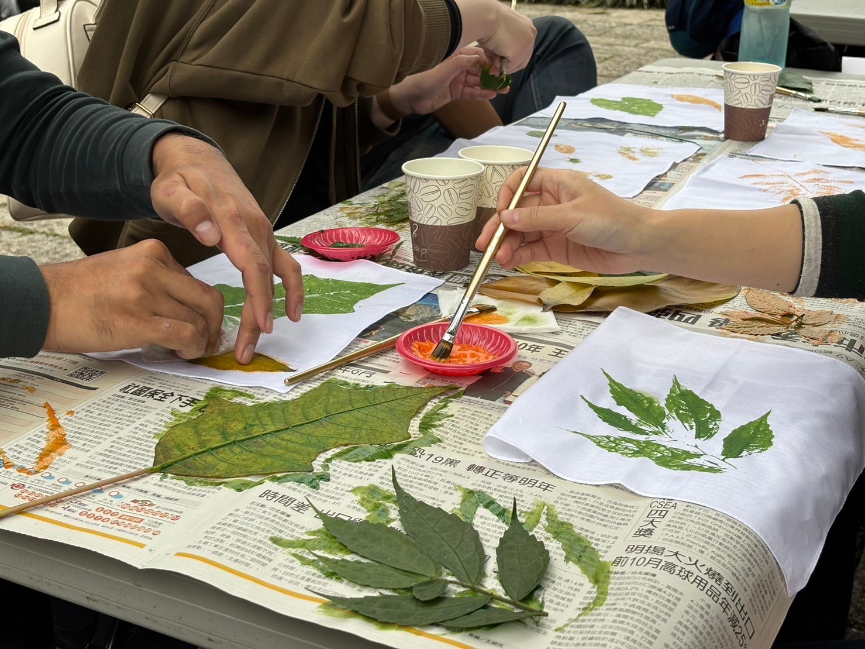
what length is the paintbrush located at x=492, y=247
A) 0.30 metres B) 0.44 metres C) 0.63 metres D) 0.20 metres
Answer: D)
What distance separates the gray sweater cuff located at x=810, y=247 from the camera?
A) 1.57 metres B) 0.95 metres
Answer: B)
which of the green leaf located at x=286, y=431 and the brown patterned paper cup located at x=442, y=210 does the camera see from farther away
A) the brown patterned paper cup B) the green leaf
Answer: A)
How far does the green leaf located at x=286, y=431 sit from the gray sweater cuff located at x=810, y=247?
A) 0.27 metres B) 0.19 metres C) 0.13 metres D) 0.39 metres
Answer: D)
